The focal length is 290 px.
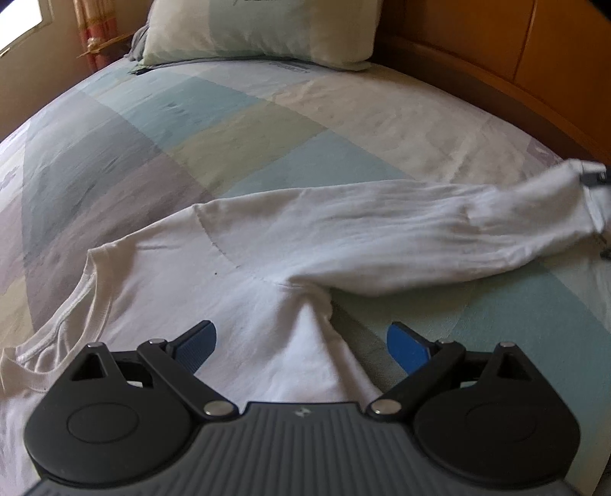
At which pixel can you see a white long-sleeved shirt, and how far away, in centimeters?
(214, 275), 22.3 centimeters

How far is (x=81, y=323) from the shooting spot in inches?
7.57

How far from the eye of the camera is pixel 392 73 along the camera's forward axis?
1.551 ft

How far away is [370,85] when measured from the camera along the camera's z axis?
1.407ft

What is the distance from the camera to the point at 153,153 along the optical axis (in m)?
0.326

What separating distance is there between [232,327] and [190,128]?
0.305 m

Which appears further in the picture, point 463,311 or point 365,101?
point 365,101

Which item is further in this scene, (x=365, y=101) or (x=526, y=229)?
(x=365, y=101)

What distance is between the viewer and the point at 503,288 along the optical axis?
21.6 cm

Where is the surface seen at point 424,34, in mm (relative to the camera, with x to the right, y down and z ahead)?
(249, -455, 409)

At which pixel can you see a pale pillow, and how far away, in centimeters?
(264, 30), 43.2 centimeters

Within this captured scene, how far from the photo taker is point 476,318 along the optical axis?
0.661ft

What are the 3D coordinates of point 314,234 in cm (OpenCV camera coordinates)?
(1.0, -1.9, 24.7)

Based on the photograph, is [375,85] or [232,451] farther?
[375,85]

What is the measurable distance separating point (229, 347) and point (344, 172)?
8.28 inches

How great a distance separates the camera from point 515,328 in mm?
193

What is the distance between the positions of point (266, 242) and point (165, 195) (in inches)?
5.31

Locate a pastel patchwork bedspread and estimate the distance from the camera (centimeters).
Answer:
(237, 126), 35.1 centimeters

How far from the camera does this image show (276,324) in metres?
0.194

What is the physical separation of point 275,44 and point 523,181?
508 millimetres
